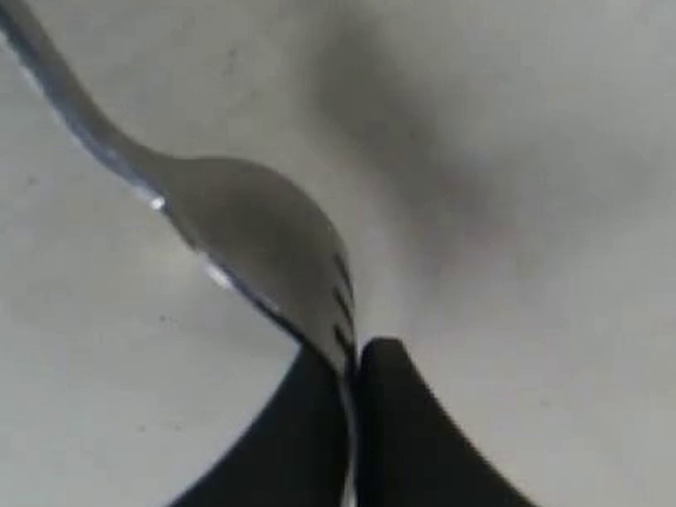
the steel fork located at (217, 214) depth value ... 5 inches
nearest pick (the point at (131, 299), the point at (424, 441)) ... The point at (424, 441)
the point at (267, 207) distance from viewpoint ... 5 inches
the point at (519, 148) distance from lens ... 4 inches
